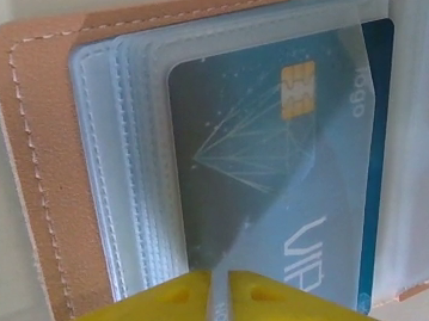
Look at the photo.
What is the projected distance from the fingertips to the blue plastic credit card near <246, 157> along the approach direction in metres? 0.017 meters.
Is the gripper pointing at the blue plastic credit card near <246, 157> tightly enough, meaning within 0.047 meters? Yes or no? Yes.
